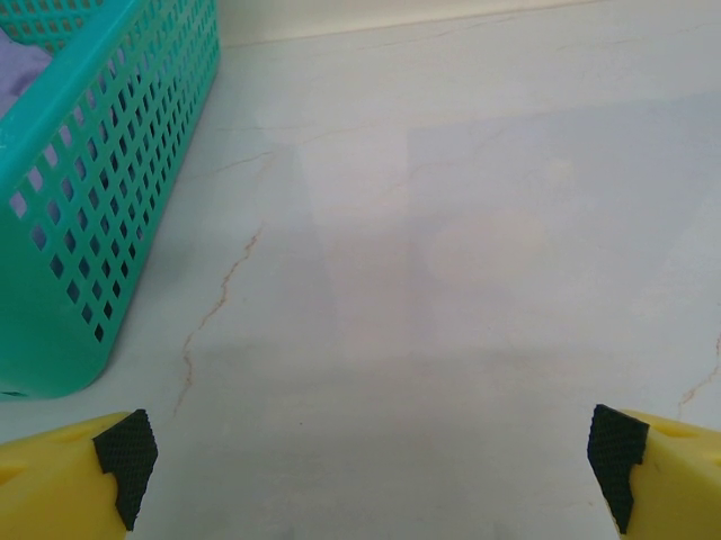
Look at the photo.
Prompt: Approach-axis distance from fingertips to the teal basket near 90,191, please.
Response: approximately 3.3 inches

Prompt: How far above or below the gripper's pointing line does the teal basket near 90,191 sit in the in-hand camera?
Response: 1.1 inches up

Prompt: In which lateral direction, left or right, does the teal basket near 90,191 sit relative to the gripper?
Response: left

